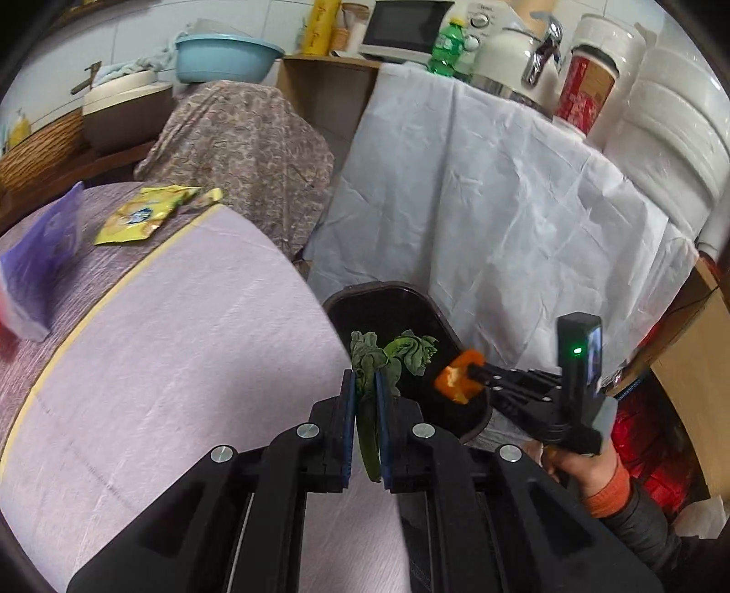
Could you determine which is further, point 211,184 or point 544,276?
point 211,184

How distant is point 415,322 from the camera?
1.732 feet

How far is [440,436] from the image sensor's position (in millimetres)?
72

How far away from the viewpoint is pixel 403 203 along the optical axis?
55.8 centimetres

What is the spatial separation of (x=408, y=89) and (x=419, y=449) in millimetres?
638

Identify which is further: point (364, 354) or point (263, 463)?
point (364, 354)

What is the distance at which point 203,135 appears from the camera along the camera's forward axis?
0.50 metres

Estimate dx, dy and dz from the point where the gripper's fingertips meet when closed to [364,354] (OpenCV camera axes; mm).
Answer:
(0, -12, 0)

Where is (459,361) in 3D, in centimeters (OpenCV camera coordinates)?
(11.0, 6.5, 31.1)

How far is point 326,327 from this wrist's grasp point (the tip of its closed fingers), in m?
0.09

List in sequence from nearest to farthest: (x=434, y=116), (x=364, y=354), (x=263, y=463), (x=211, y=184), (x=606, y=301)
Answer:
(x=263, y=463), (x=364, y=354), (x=606, y=301), (x=434, y=116), (x=211, y=184)

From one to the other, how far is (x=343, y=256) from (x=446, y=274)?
0.34 meters

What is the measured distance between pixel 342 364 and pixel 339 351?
11 mm

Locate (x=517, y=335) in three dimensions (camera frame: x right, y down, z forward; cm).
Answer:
(24.6, 4.8, 40.4)

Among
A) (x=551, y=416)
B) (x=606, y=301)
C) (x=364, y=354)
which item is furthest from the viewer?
(x=606, y=301)

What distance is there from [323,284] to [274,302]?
614mm

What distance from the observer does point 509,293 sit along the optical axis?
399 millimetres

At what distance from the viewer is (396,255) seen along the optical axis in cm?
63.0

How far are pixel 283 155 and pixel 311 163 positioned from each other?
0.12m

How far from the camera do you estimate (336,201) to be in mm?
692

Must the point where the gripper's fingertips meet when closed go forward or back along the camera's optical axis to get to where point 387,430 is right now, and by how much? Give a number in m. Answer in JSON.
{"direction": "back", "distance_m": 0.053}

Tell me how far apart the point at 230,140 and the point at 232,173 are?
0.09 metres

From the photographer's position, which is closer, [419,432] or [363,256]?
[419,432]

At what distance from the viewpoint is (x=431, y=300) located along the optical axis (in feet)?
1.62

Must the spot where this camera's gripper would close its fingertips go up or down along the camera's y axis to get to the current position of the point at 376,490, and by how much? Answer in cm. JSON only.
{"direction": "down", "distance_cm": 7.9}

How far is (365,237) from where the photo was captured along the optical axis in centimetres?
66.7

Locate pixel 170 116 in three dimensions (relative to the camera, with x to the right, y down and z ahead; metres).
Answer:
(-0.471, -0.459, 0.433)
